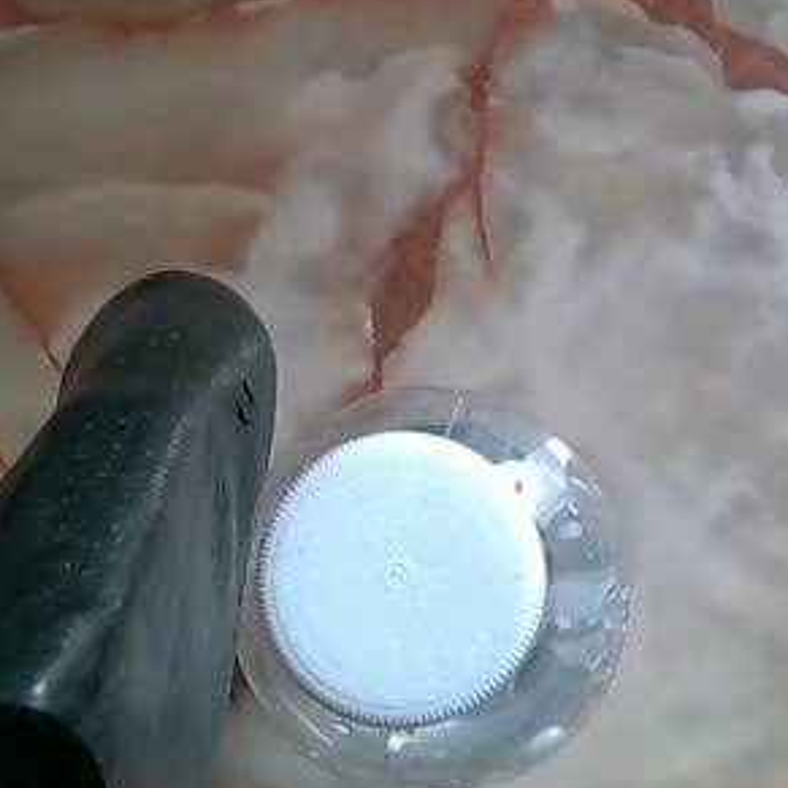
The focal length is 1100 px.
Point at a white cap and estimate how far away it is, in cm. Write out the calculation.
Position in the image: (402, 559)
Edge pixels: (403, 431), (403, 724)
Span in the image = 724 − 431 = 293 px
Actual span ≈ 2.7 cm
Depth = focal length × actual span ÷ span in the image = 1100 × 2.7 ÷ 293 = 10.1 cm
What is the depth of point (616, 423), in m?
0.247
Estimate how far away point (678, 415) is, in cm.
24.7
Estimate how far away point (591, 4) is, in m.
0.279
